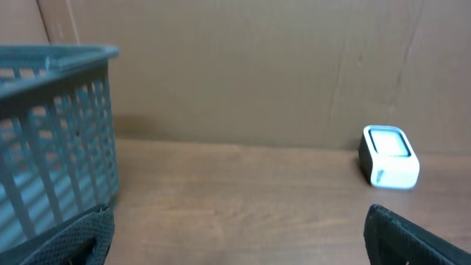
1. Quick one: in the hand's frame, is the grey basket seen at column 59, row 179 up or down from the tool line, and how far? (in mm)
99 mm down.
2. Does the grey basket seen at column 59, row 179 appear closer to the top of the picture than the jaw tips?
Yes.
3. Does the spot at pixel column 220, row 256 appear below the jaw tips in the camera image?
Yes.
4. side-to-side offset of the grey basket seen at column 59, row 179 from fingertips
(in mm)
209 mm left.
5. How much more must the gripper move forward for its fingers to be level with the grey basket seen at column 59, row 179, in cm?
15.6 cm.
